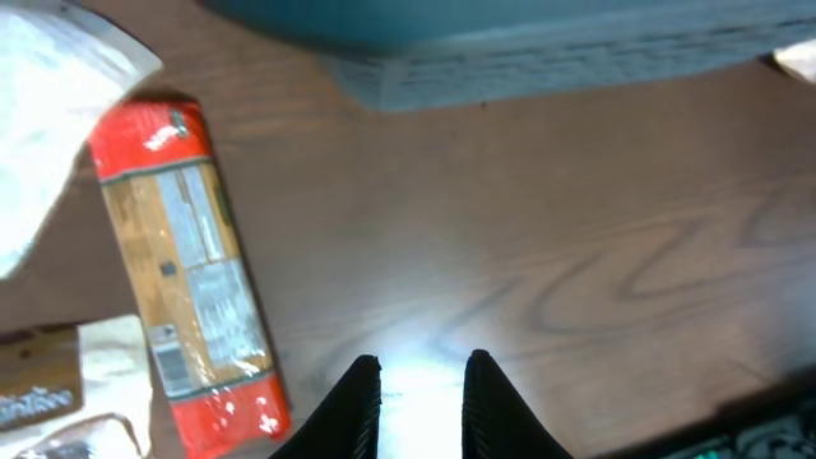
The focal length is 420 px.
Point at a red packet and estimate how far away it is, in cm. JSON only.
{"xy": [189, 269], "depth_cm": 32.3}
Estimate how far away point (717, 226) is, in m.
0.411
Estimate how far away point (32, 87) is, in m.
0.297
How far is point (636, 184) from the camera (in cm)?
39.8
